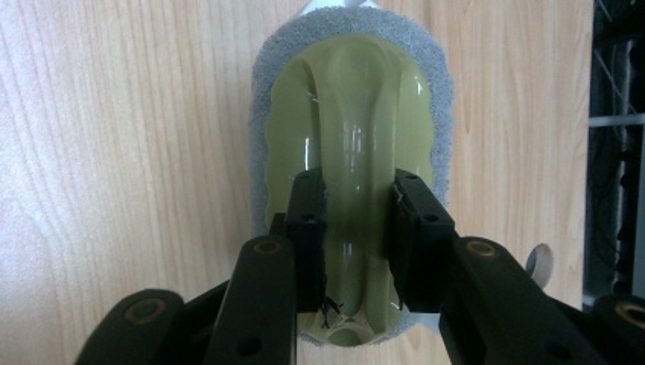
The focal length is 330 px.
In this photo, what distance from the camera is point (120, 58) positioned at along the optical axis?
0.151 meters

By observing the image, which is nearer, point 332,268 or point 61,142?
point 332,268

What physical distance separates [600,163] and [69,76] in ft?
6.789

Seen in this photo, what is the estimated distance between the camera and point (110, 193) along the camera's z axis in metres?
0.154

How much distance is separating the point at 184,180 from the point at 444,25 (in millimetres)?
209

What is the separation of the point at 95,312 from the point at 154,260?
3.4 cm

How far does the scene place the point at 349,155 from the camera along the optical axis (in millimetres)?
87

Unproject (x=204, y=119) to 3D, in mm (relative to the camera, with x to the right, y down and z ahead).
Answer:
(-60, -32, 170)

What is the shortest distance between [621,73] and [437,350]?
6.377 ft

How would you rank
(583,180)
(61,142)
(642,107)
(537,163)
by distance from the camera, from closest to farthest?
1. (61,142)
2. (537,163)
3. (583,180)
4. (642,107)

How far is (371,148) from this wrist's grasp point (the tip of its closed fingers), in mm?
30

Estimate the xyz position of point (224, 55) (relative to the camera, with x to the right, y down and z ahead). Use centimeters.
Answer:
(-5.1, -6.6, 17.2)

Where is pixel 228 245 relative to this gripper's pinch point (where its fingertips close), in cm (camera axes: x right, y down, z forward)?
(-6.0, 2.8, 7.0)

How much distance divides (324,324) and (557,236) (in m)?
0.352

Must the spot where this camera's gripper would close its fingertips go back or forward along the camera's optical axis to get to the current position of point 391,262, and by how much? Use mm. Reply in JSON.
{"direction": "back", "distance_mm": 26}

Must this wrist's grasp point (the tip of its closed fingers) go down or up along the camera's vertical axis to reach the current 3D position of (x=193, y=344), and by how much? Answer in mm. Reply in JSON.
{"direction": "down", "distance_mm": 24}

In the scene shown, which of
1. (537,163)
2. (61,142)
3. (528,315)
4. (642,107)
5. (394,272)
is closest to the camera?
(528,315)

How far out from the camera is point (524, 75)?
0.289m

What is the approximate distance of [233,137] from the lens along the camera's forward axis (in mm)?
178

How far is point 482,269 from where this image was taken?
6.3cm

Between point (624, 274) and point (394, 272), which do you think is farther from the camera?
point (624, 274)

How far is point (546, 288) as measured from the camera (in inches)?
13.47

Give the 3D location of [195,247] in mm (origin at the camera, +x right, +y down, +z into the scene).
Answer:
(-67, 34, 174)

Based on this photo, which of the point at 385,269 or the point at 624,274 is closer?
the point at 385,269

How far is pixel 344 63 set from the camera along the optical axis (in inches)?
3.41

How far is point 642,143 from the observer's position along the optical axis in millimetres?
1611

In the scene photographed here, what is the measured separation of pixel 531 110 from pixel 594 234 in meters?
1.803
